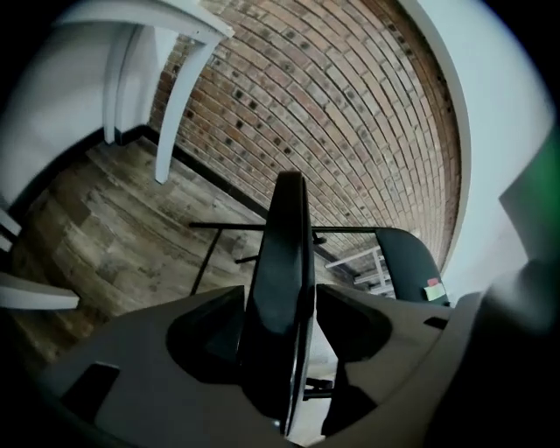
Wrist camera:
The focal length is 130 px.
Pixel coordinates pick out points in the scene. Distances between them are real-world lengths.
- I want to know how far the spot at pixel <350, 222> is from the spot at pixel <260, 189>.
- 70.5 cm.
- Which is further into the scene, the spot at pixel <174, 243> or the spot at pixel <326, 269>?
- The spot at pixel <326, 269>.
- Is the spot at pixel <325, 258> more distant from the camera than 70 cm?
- Yes.
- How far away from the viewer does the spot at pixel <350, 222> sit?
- 93.3 cm.
